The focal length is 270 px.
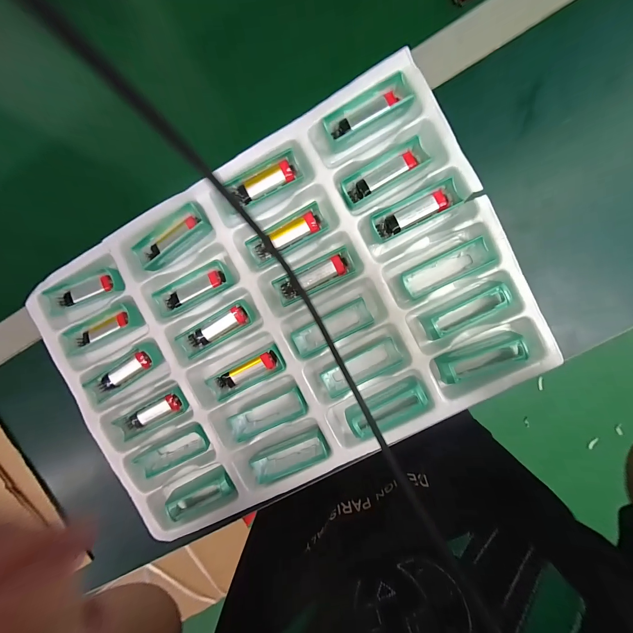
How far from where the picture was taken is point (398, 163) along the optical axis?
255mm

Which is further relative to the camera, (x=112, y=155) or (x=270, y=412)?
(x=112, y=155)

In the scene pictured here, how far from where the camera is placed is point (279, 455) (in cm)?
30.6

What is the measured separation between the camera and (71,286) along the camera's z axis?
0.958 feet

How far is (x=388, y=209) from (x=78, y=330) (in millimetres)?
343

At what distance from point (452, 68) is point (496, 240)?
0.178m

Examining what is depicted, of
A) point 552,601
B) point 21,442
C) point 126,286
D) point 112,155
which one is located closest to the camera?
point 552,601

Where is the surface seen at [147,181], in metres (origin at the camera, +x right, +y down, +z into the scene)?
(-0.495, -0.398, 0.807)

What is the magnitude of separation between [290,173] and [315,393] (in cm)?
21.9

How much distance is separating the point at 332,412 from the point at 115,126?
0.886m

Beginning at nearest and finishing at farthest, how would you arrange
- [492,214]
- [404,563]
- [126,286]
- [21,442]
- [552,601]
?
[552,601]
[404,563]
[492,214]
[126,286]
[21,442]

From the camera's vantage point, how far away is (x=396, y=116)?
0.837ft

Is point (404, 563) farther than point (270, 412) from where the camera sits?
No

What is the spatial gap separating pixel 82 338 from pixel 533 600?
43.1cm

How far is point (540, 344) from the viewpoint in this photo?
25.4 cm

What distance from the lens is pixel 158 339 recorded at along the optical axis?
28.5cm

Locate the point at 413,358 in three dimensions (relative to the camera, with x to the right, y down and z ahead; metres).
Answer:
(0.093, 0.040, 0.264)

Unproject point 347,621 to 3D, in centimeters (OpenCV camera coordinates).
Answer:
(2.0, 20.3, 18.3)

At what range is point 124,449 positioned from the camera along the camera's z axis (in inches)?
11.61

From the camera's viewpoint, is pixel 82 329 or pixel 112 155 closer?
pixel 82 329

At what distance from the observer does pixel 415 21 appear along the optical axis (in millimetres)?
522

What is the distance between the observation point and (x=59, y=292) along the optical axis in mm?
292

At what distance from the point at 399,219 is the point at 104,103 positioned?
2.727ft
